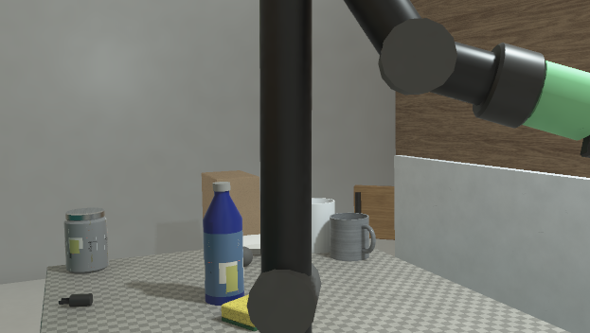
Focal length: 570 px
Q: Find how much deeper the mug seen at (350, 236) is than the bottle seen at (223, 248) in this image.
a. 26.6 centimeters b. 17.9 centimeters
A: a
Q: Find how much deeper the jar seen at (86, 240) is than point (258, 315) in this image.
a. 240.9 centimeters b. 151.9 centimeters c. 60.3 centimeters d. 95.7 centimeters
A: c
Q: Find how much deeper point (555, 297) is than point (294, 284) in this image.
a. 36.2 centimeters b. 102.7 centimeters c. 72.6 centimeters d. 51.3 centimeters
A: d
